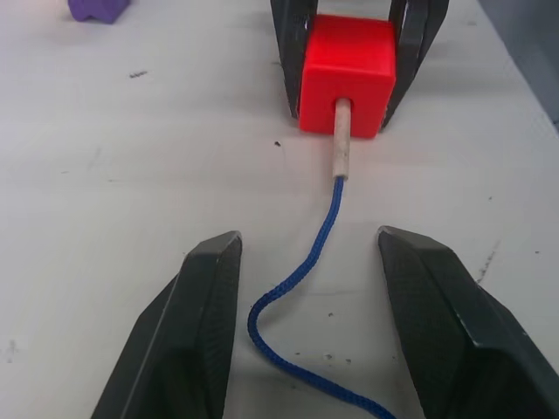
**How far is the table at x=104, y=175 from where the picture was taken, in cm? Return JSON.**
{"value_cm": 12}

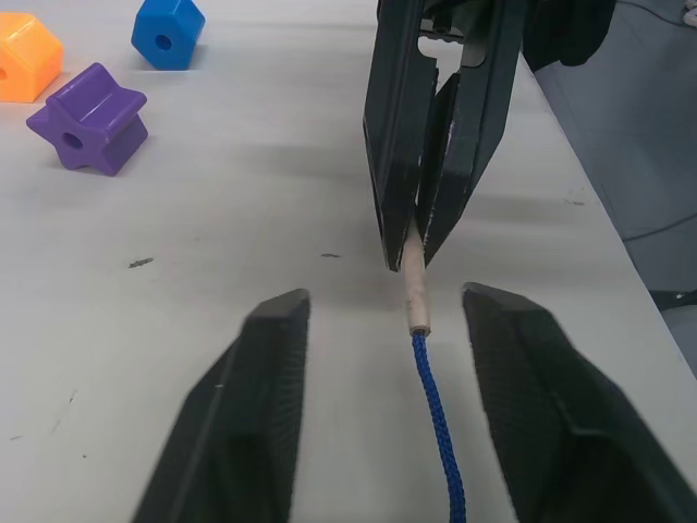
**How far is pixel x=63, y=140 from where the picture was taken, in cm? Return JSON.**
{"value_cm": 16}

